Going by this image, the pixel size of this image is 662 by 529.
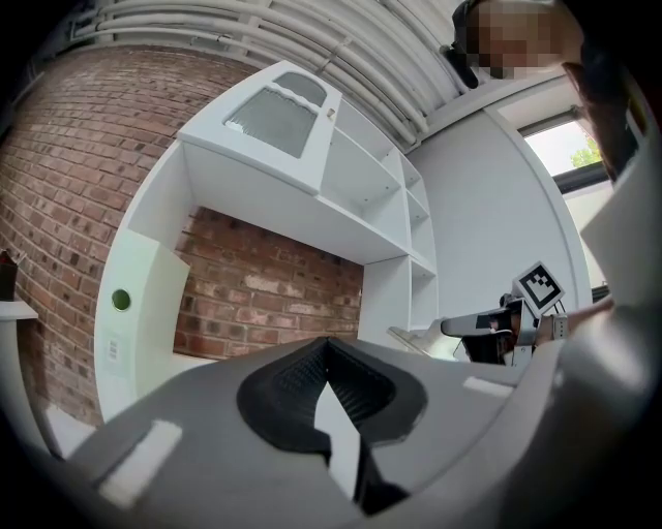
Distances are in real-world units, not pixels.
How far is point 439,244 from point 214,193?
130.1 centimetres

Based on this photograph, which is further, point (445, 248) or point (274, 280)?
point (445, 248)

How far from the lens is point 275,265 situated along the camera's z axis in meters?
0.564

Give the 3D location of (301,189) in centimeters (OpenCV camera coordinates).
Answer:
(-5.7, -15.2, 30.7)

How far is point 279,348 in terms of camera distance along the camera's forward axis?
0.086m

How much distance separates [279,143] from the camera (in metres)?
0.281

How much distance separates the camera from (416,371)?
0.187 ft

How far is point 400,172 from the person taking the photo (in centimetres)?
66.9

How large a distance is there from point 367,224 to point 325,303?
1.290ft

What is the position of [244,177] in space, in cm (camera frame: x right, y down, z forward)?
(-17.4, -17.7, 27.8)

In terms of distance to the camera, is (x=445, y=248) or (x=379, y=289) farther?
(x=445, y=248)

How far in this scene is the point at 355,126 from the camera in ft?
2.095

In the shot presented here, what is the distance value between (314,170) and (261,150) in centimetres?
12.0

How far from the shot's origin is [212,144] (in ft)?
0.652

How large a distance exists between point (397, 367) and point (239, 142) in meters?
0.378

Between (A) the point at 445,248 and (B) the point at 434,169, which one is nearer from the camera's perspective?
(A) the point at 445,248

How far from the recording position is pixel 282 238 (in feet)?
1.965

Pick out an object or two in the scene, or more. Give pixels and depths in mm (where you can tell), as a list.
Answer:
- clip (419, 338)
- shelves (414, 227): 846 mm
